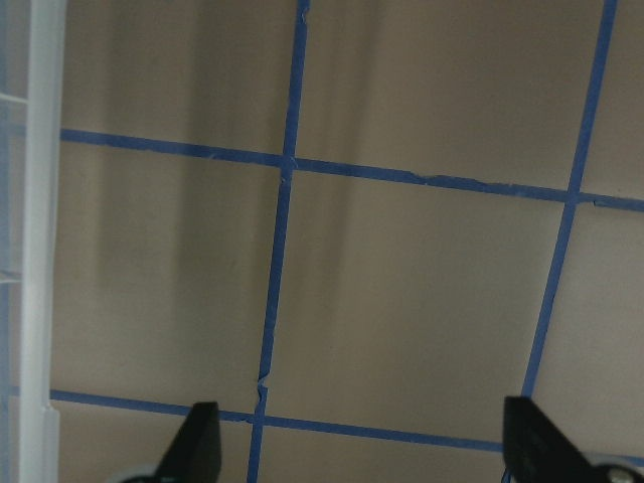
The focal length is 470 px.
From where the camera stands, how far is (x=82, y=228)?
40.3 cm

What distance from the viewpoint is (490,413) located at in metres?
0.434

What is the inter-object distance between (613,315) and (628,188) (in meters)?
0.112

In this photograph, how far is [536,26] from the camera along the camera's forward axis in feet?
1.189

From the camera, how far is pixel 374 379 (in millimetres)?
429

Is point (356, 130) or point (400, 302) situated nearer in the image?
point (356, 130)

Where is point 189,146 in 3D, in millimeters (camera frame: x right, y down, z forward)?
(-111, -79, 387)

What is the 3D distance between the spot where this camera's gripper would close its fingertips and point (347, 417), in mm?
297

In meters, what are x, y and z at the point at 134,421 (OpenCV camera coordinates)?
(-0.180, 0.170, 0.442)

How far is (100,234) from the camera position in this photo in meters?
0.404

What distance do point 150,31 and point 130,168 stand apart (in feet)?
0.360

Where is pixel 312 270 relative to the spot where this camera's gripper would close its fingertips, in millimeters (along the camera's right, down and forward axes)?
(-22, -33, 247)

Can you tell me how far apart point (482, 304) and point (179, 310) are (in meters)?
0.268

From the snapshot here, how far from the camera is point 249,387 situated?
0.433m

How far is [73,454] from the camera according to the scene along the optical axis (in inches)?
17.77

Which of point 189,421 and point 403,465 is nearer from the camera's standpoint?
point 189,421

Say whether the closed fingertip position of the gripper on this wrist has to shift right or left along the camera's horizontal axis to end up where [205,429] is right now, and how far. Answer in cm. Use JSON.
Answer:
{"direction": "left", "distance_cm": 4.4}

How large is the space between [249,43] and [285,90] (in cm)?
4.5

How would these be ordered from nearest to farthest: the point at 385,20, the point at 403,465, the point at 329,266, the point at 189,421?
the point at 189,421 < the point at 385,20 < the point at 329,266 < the point at 403,465

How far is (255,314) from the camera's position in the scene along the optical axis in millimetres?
417

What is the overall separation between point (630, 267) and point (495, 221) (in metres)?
0.127

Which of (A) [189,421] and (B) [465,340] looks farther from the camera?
(B) [465,340]

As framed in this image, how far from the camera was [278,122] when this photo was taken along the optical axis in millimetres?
381

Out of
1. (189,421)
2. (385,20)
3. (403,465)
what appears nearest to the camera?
(189,421)

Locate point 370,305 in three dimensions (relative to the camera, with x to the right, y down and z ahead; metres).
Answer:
(0.041, 0.056, 0.414)

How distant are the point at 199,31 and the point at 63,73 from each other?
0.381 ft

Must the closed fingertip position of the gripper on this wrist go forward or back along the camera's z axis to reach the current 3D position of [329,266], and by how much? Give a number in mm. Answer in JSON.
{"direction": "forward", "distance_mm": 246}
